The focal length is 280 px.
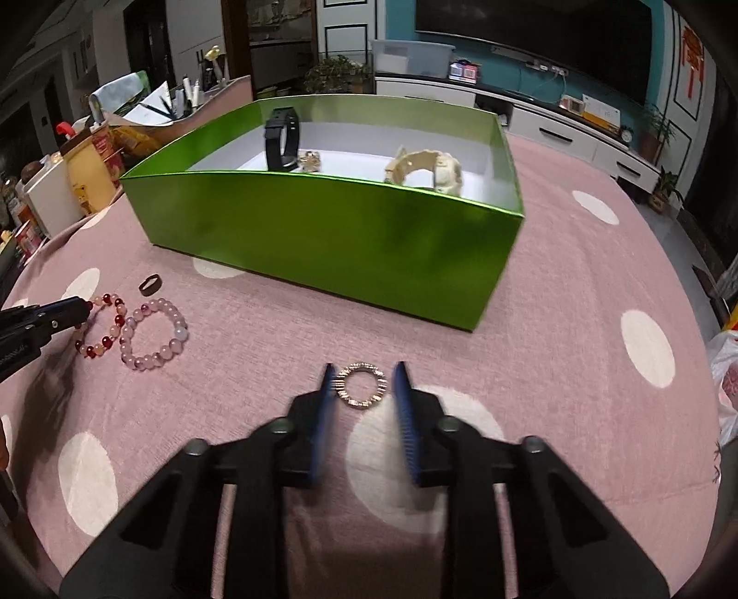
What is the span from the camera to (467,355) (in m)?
0.14

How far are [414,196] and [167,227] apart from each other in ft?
0.61

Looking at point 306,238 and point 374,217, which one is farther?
point 306,238

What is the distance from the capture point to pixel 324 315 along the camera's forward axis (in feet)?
0.51

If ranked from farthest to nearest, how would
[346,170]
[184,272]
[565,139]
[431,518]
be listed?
[565,139] > [346,170] > [184,272] > [431,518]

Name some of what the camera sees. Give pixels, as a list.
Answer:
- sparkly silver ring [361, 384]
- cream bracelet [428, 164]
- black band [281, 138]

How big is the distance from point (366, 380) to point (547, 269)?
153 mm

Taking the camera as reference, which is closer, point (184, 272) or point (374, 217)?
point (374, 217)

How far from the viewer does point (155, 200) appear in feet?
0.50

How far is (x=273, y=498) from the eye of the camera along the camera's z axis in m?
0.05

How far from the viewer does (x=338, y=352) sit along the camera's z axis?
141mm

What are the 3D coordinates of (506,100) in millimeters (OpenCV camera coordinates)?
(851, -1193, 1235)

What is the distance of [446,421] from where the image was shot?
80 mm

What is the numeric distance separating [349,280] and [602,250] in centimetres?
23.7

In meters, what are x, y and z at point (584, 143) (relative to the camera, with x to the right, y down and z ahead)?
(1.348, -0.961, 1.149)

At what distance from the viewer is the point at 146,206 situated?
0.532ft

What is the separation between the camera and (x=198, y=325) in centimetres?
15.1

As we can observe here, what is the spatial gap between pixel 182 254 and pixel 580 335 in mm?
295
